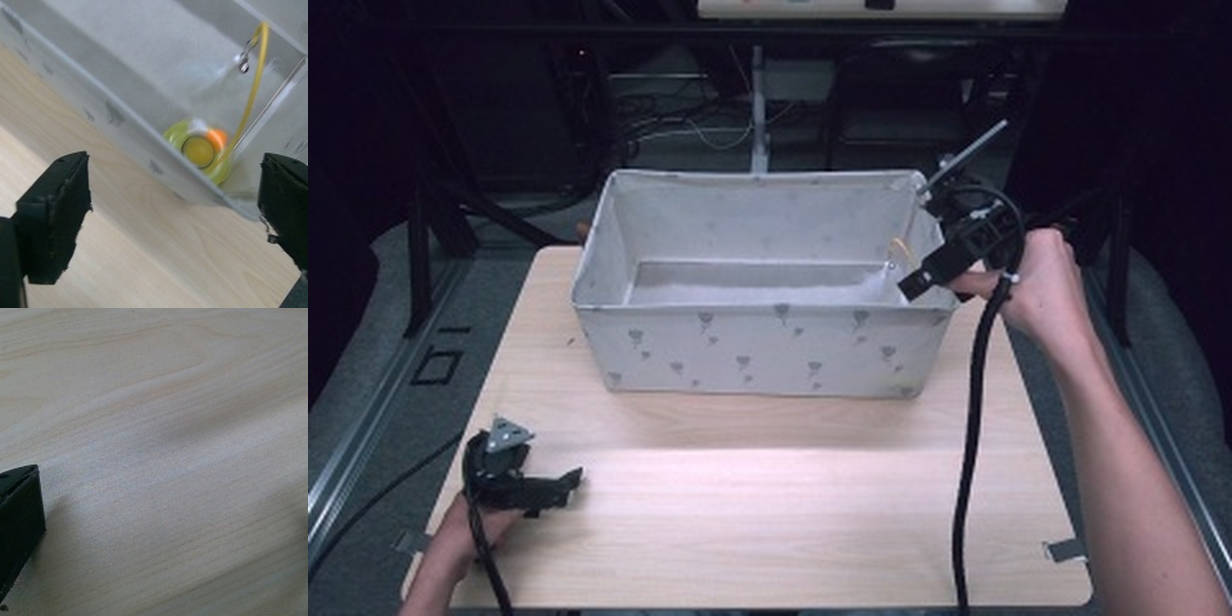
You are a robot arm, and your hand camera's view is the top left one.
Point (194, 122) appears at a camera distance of 32.9cm.
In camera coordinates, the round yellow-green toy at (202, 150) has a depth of 32.0cm.
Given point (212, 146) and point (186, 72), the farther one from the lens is point (186, 72).
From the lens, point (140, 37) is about 39.0cm away.
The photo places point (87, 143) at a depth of 37.1cm.
